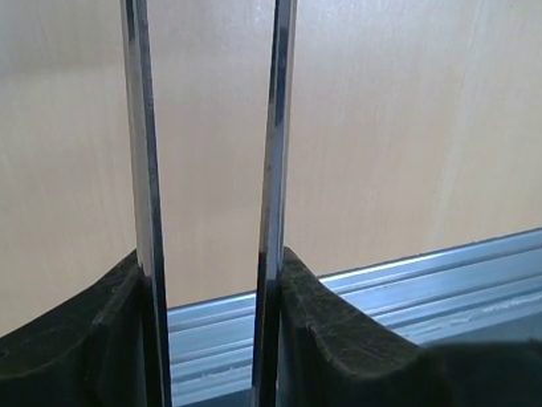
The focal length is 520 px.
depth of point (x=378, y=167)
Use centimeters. The depth is 28.3 centimeters.
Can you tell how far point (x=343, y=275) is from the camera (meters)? It's 0.325 meters away.
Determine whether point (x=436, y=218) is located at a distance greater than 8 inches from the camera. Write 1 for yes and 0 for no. 1
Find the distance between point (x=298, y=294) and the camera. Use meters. Depth: 0.103 meters.
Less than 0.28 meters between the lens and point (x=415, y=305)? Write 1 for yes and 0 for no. 0
